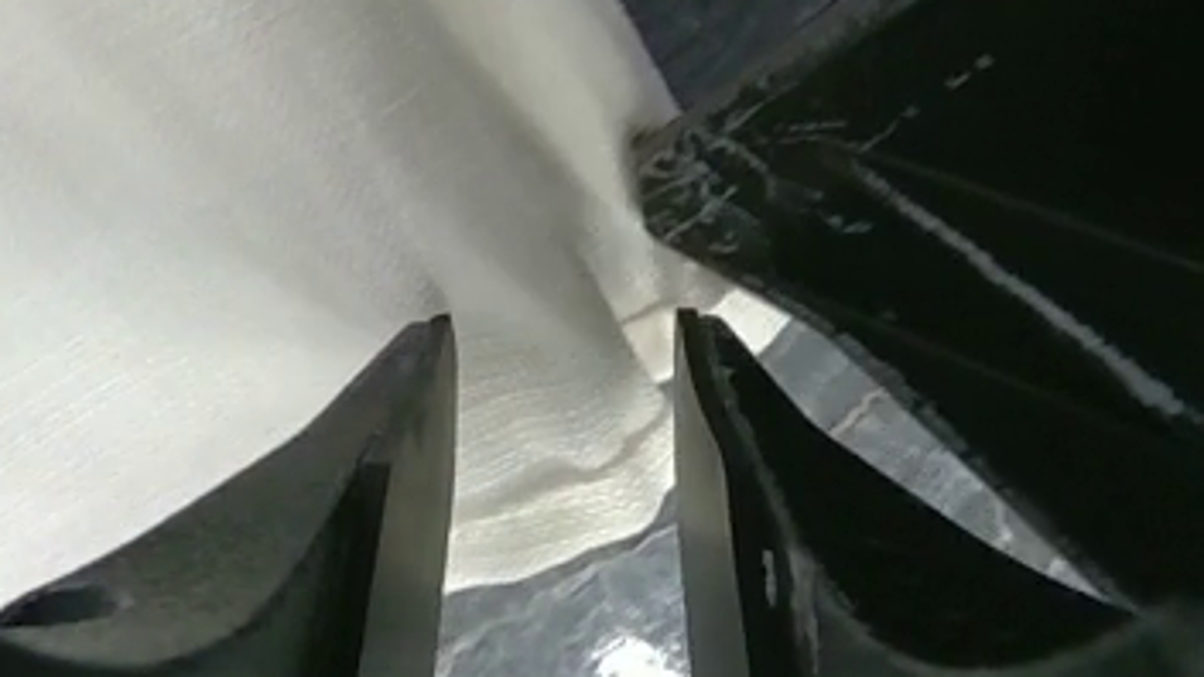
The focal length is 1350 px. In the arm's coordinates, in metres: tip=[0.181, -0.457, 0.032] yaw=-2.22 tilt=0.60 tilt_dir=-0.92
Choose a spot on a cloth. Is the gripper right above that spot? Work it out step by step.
Cloth: at (29, 8)
Going straight down, the gripper lands at: (540, 299)
Offset right in the picture ≈ -0.055 m
Offset up in the picture ≈ 0.038 m
Picture right, in the arm's axes = (cos(yaw), sin(yaw)) = (cos(-2.22), sin(-2.22)) = (-0.605, -0.797)
Picture up, in the arm's axes = (-sin(yaw), cos(yaw)) = (0.797, -0.605)
Move = offset right × picture right + offset up × picture up = -0.055 × (-0.605, -0.797) + 0.038 × (0.797, -0.605) = (0.064, 0.021) m
New position = tip + move = (0.181, -0.457) + (0.064, 0.021) = (0.245, -0.436) m
Length of the move = √(0.064² + 0.021²) = 0.067 m
Lined up (within 0.02 m)? 0.067 ≥ 0.02, so no
